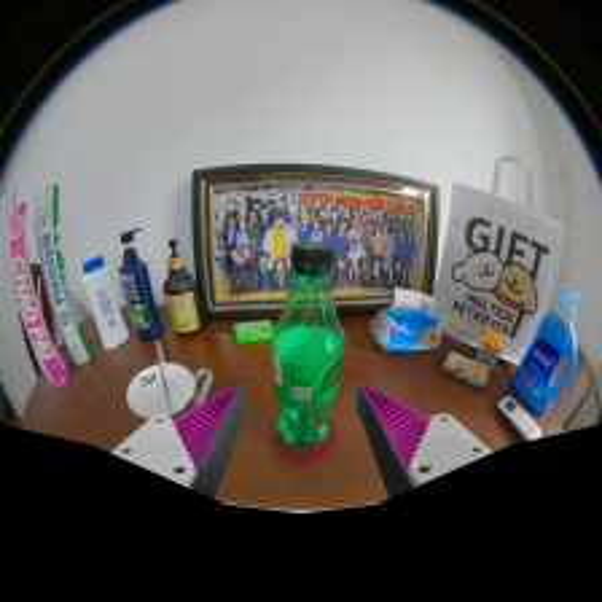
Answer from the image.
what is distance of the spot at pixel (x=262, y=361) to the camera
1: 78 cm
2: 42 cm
2
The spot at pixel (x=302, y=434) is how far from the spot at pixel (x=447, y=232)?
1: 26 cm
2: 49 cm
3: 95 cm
2
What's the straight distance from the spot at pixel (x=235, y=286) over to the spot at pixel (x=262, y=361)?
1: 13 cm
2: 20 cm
2
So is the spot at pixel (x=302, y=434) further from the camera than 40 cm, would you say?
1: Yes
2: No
2
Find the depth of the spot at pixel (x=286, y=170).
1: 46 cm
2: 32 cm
1
